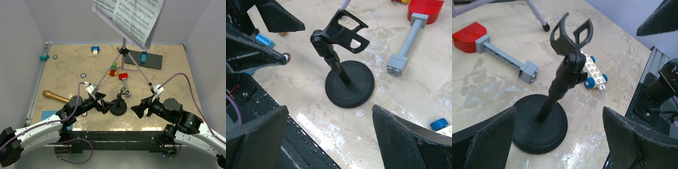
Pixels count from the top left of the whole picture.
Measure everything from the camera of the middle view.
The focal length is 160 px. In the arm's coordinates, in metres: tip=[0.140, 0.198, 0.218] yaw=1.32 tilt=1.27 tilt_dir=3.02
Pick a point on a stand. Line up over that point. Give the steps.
Stand: at (350, 88)
Going straight down, the gripper lands at: (365, 142)
Error right in the picture ≈ -0.019 m
Error up in the picture ≈ 0.115 m
Picture right, in the arm's axes = (cos(yaw), sin(yaw)) = (cos(1.32), sin(1.32)) = (0.248, 0.969)
Picture up, in the arm's axes = (-sin(yaw), cos(yaw)) = (-0.969, 0.248)
Move = error right · picture right + error up · picture up = -0.019 · (0.248, 0.969) + 0.115 · (-0.969, 0.248) = (-0.116, 0.010) m
Target = tip + move = (0.140, 0.198) + (-0.116, 0.010) = (0.024, 0.208) m
Distance to move = √((-0.116)² + 0.010²) = 0.116 m
Lined up before the move (within 0.02 m)? 0.116 ≥ 0.02, so no
